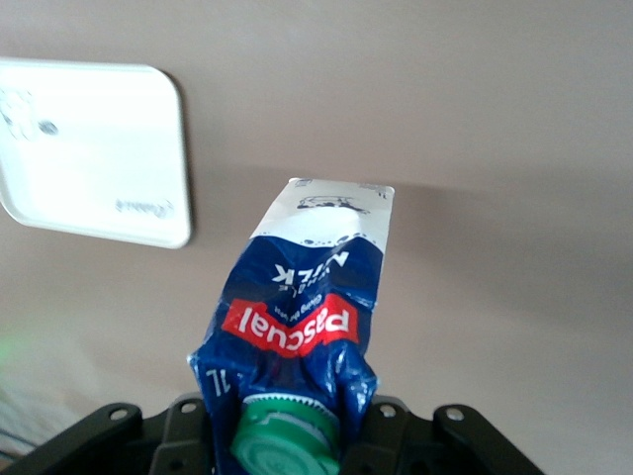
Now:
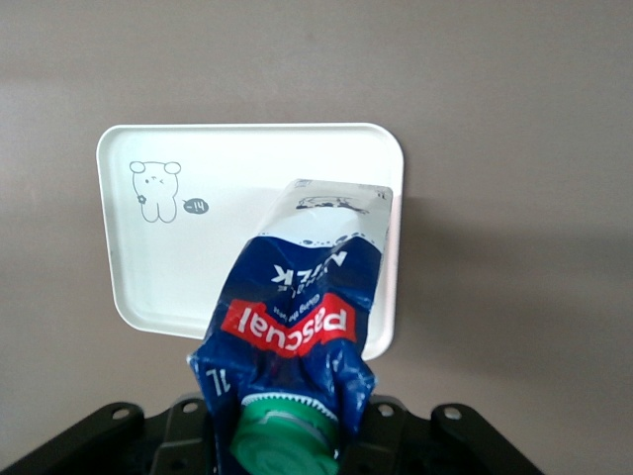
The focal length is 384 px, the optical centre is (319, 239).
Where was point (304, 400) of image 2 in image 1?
moved
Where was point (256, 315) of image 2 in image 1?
moved
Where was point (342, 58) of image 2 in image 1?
[131, 14]
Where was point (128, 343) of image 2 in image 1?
[22, 236]
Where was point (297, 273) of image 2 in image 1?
moved
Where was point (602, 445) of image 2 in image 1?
hidden
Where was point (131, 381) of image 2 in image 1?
[29, 265]
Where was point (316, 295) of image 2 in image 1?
moved
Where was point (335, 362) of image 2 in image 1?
moved
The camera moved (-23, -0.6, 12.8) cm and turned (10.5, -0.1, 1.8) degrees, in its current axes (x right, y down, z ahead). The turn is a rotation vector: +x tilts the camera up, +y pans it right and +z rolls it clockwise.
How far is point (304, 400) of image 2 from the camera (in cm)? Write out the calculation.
Same point in image 1: it moved, so can't triangulate
Depth by eye ≈ 11.3 cm
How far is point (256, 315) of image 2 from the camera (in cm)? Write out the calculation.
Same point in image 1: it moved, so can't triangulate
Depth by eye ≈ 13.3 cm
